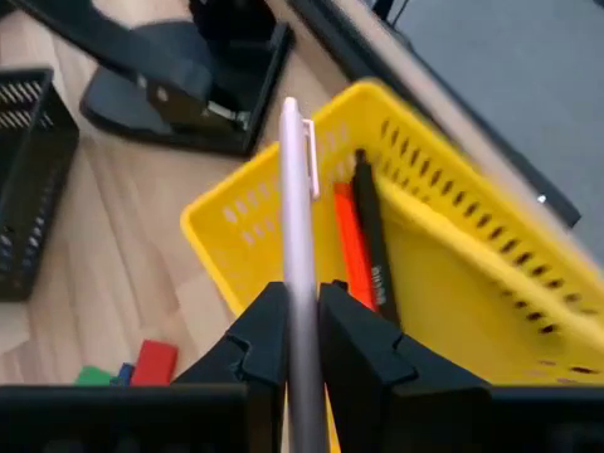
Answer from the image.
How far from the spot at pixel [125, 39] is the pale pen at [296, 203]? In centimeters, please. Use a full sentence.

A string stretched from the pale pen at [296, 203] to the spot at pixel [125, 39] would measure 15.1 cm.

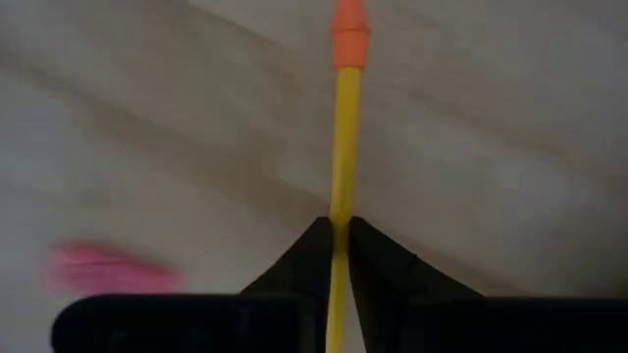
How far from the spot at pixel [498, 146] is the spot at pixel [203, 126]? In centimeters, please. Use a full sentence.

A string stretched from the spot at pixel [203, 126] to the spot at pixel [498, 146] would measure 11.3 cm.

